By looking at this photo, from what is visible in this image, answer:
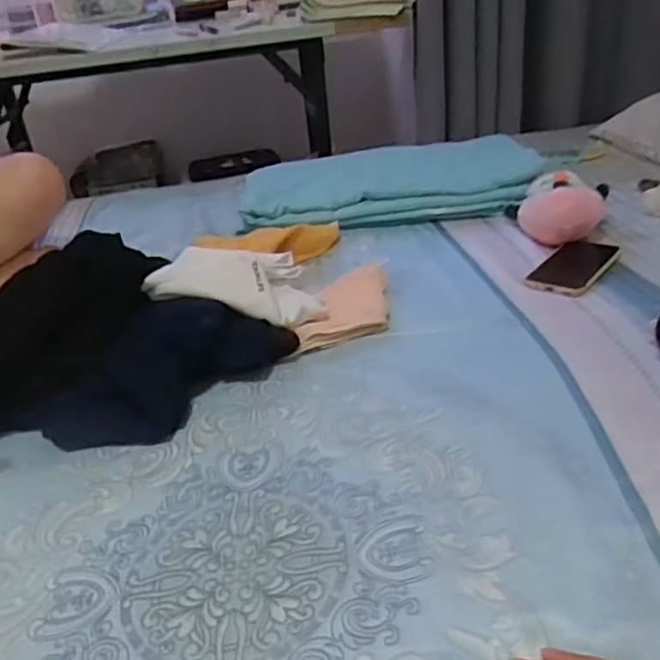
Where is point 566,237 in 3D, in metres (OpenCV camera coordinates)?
(0.323, -0.127, 0.896)

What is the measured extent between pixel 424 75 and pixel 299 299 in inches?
33.26

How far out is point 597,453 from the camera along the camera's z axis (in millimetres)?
561

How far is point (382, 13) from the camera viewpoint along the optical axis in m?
1.327

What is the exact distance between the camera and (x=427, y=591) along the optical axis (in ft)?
1.527

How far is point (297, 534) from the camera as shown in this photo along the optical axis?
20.43 inches

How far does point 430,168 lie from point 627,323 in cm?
47.8

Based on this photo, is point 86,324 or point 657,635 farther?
point 86,324

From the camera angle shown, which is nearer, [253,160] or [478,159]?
[478,159]

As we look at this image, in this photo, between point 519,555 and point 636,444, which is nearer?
point 519,555

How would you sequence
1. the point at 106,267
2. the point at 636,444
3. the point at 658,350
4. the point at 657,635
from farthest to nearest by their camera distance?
the point at 106,267 → the point at 658,350 → the point at 636,444 → the point at 657,635

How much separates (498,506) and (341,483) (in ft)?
0.427

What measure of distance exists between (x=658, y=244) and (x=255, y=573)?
0.716 m

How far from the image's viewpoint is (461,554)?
0.490 m

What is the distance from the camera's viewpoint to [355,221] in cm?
103.7

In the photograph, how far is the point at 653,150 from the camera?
3.711 feet

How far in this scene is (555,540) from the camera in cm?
48.6

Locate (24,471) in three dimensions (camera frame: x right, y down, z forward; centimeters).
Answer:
(-28.4, 13.2, 60.9)

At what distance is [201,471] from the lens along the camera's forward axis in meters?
0.585

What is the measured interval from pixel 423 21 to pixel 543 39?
252mm

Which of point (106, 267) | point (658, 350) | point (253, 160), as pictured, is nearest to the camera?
point (658, 350)

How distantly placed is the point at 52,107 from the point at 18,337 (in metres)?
1.883

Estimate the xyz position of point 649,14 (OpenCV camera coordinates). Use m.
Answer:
(0.668, -0.660, 1.369)
